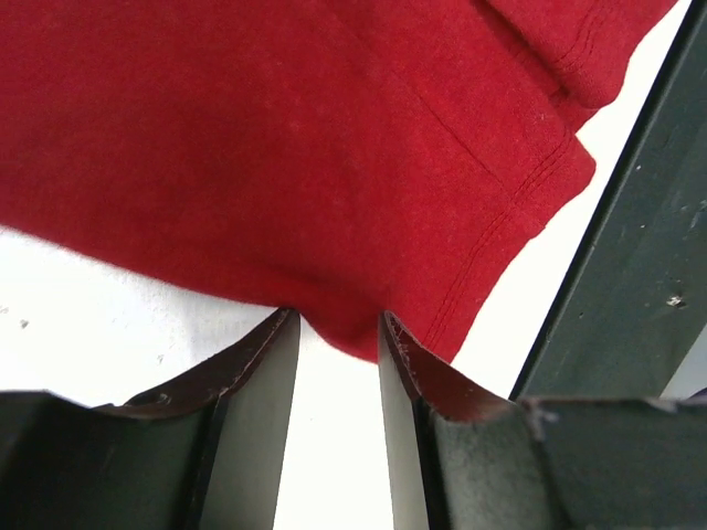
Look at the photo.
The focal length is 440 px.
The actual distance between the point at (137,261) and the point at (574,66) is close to 155 mm.
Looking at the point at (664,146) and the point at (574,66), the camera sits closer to the point at (574,66).
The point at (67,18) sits 97 mm from the camera.
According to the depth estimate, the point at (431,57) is 132 mm from the camera.
